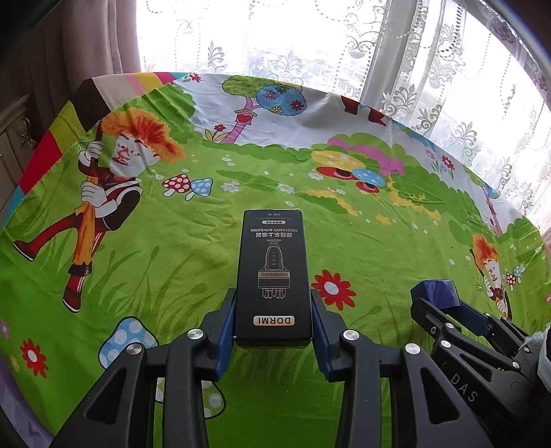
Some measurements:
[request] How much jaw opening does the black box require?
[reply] 1.5 in
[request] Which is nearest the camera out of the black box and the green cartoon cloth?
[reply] the black box
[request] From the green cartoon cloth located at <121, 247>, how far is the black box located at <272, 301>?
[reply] 6.1 in
